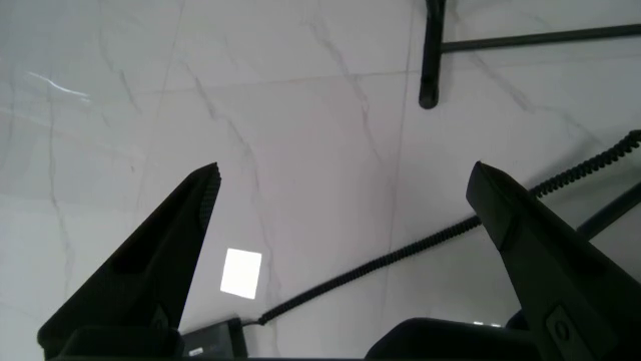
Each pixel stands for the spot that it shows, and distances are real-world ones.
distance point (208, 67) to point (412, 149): 66.7 centimetres
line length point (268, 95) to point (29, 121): 110.8 centimetres
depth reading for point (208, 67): 98.7 centimetres
